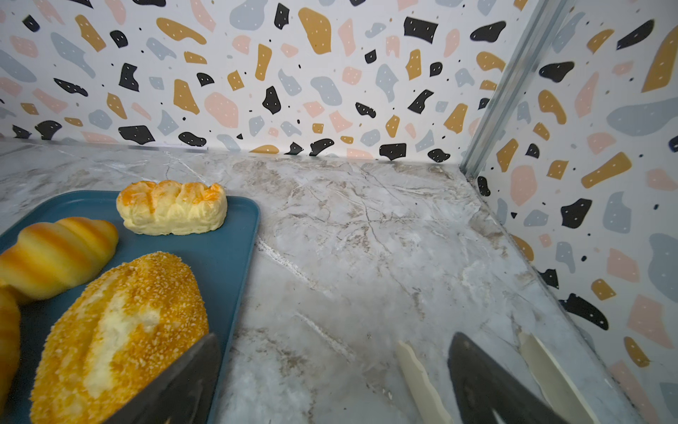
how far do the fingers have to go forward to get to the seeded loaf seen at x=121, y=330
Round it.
That'd be 2 in.
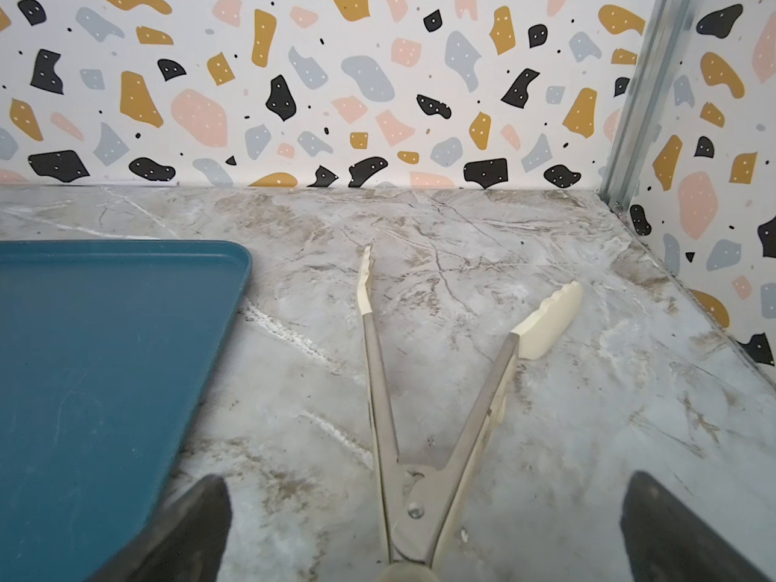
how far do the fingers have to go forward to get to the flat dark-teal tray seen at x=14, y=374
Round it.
That'd be 5 in.
